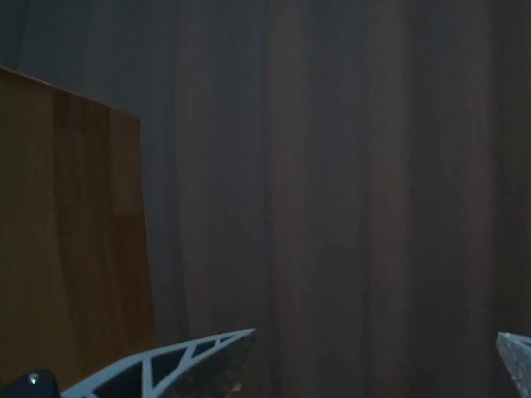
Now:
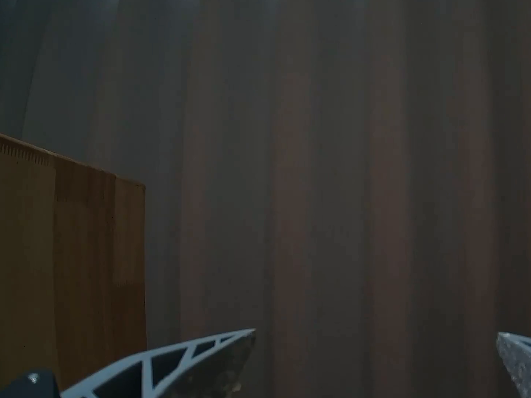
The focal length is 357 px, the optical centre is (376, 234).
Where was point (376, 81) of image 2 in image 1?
[372, 14]
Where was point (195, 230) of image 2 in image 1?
[192, 172]
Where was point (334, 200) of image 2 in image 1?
[330, 139]
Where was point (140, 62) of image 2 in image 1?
[129, 4]
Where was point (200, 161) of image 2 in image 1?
[193, 102]
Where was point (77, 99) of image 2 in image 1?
[67, 46]
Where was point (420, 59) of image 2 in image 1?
out of view
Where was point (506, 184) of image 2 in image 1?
[505, 122]
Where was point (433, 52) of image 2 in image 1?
out of view
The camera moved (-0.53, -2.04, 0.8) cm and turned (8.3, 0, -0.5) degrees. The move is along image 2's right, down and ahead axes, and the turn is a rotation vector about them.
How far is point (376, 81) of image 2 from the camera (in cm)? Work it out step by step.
In image 1: (372, 14)
Lens distortion: too large to triangulate
Estimated depth ~ 87.0 cm
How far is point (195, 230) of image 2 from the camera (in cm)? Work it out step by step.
In image 1: (192, 172)
Lens distortion: too large to triangulate
Estimated depth ~ 82.7 cm
